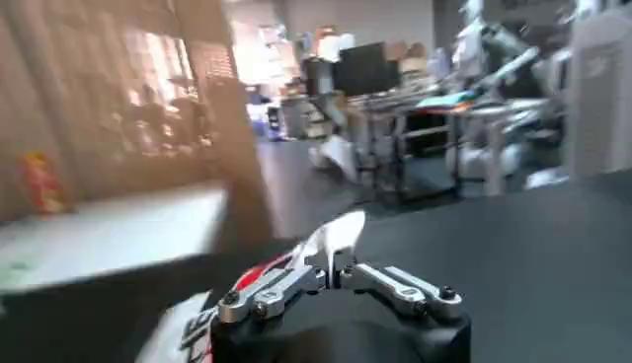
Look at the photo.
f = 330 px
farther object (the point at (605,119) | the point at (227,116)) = The point at (605,119)
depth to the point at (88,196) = 1.27 m
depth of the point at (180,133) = 1.22 m
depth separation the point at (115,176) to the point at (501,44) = 1.54 m
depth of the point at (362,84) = 2.42 m
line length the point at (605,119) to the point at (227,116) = 1.52 m
